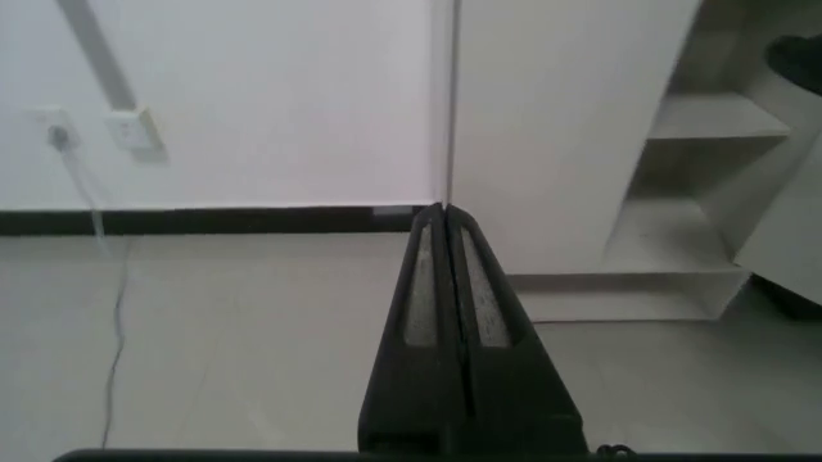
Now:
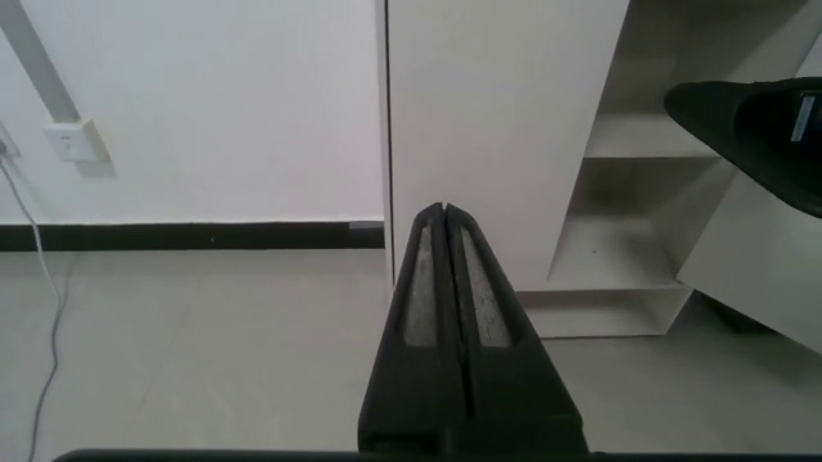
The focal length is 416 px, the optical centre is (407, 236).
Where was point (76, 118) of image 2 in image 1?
[133, 107]
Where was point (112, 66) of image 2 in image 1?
[167, 54]
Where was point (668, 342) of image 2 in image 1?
[719, 327]
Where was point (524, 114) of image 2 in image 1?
[588, 95]
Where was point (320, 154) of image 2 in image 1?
[366, 138]
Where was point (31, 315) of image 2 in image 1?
[95, 295]
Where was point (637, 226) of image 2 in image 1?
[689, 209]
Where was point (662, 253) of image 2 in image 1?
[716, 236]
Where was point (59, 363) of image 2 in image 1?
[124, 341]
